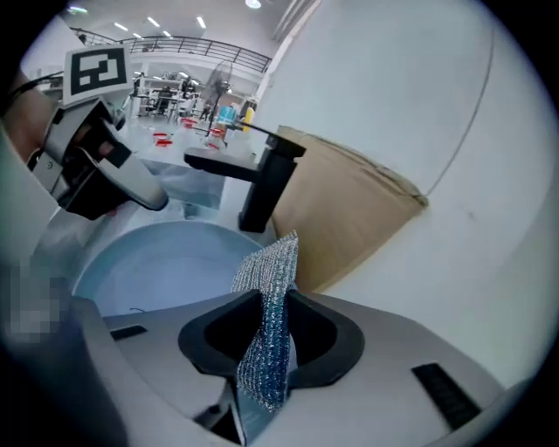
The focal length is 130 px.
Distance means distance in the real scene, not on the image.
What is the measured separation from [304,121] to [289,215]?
302 mm

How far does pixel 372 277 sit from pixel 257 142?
1.130 meters

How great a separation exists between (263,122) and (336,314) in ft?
3.982

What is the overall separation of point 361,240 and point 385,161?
104mm

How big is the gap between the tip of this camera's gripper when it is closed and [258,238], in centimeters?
13.8

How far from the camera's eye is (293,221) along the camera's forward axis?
10.06 inches

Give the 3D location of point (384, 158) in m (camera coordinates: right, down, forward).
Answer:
(0.134, -0.083, 0.131)

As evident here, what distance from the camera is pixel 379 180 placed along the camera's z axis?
0.404 ft

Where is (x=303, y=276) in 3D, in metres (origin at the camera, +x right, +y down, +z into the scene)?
(0.039, 0.082, 0.199)

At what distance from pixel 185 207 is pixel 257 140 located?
89.1 centimetres

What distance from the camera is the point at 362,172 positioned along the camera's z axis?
143mm

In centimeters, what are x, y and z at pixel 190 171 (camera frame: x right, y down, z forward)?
(-25.2, -15.2, 32.7)

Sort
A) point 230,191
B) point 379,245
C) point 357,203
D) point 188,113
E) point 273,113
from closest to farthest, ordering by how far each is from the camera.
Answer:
point 379,245 < point 357,203 < point 230,191 < point 273,113 < point 188,113

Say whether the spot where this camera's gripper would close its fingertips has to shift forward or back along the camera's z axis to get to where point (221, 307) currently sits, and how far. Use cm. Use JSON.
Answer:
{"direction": "back", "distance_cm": 3.8}

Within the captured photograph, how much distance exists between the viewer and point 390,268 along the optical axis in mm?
110

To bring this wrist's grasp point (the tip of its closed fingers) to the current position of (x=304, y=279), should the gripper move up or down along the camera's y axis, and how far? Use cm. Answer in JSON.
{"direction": "down", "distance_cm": 3.4}

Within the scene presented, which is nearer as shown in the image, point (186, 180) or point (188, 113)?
point (186, 180)

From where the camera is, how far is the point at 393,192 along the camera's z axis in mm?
108

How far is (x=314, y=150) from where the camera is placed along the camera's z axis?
0.794ft

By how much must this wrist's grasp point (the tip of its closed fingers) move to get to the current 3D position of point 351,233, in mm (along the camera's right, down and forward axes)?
(94, -42, 39)

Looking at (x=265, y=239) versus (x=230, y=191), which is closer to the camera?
(x=265, y=239)

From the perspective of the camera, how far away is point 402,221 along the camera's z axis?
3.86 inches

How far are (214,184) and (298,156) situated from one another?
30.2cm

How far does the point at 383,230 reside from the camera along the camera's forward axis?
0.372ft

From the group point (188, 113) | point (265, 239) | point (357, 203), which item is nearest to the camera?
point (357, 203)

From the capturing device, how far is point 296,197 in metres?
0.262

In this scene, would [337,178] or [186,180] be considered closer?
[337,178]
